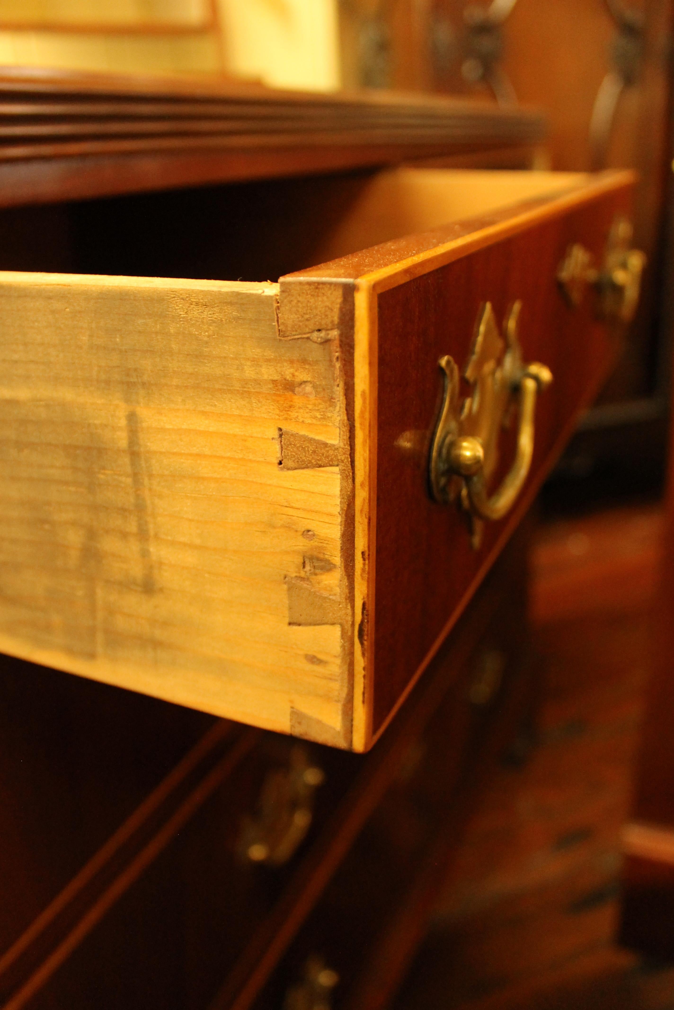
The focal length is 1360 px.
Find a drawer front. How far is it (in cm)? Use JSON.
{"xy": [408, 388], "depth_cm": 37.7}
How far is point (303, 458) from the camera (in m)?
0.360
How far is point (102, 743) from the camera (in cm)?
49.0
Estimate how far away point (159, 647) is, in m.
0.405
